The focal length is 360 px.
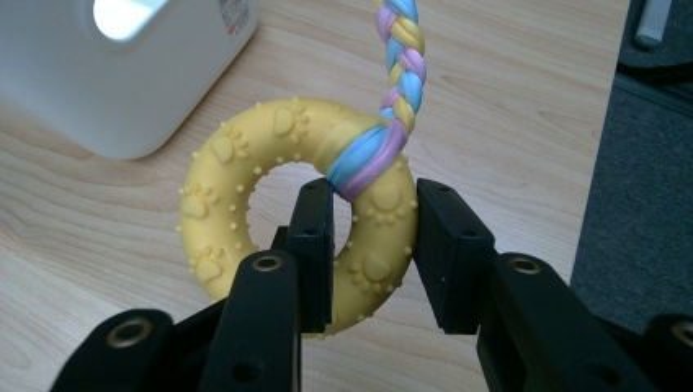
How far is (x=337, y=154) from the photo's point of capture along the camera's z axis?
9.5 cm

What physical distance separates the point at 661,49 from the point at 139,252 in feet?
4.776

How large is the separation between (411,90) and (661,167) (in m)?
1.206

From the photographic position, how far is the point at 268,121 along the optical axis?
0.097 m

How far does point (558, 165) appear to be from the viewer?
0.246 meters

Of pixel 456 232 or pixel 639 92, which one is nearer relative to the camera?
pixel 456 232

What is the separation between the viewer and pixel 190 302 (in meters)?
0.216

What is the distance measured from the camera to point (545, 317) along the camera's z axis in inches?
2.25

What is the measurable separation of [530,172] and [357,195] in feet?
0.638

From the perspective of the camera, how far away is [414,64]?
3.88 inches

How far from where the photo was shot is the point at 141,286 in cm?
22.0

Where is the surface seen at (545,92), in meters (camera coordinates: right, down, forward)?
(0.151, -0.078, 0.267)

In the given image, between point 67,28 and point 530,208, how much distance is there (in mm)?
267

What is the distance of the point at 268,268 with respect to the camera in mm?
70

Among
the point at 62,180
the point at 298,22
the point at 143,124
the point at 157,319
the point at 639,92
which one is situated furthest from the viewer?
the point at 639,92

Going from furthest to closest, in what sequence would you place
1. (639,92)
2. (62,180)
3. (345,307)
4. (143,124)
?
(639,92) > (62,180) > (143,124) > (345,307)

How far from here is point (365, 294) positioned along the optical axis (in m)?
0.094

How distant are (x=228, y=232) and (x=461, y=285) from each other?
0.062m

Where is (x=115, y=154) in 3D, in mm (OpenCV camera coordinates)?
(-149, -27, 228)

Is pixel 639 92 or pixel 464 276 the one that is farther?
pixel 639 92

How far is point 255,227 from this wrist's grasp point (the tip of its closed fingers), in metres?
0.139

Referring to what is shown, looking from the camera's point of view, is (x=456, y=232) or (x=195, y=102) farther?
(x=195, y=102)

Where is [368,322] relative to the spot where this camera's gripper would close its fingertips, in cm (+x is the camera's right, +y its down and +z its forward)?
(0.5, 6.9, 9.9)

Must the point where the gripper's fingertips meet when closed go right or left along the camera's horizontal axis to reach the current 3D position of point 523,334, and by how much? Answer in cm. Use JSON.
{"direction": "right", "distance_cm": 2.0}

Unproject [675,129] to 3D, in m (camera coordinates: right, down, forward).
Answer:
(0.933, -0.187, 0.999)

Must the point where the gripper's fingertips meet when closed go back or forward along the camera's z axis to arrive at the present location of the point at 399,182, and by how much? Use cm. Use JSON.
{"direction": "back", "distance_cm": 1.8}

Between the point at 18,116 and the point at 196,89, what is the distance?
145 mm
